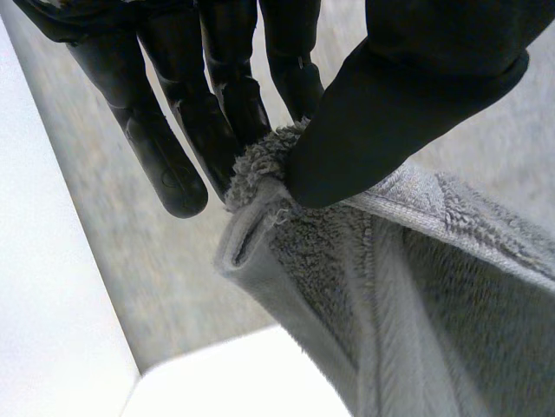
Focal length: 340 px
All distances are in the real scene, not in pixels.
[request] Distance, pixel column 246, row 392 to pixel column 35, row 163? Round it.
[reply] 54 cm.
[request] Order pixel column 246, row 392 and pixel column 93, row 95 by distance to the camera: which is closest?
[reply] Pixel column 246, row 392.
[request] Do you think pixel column 262, row 405 or pixel column 156, row 388 is closer to the camera?
[reply] Pixel column 262, row 405.
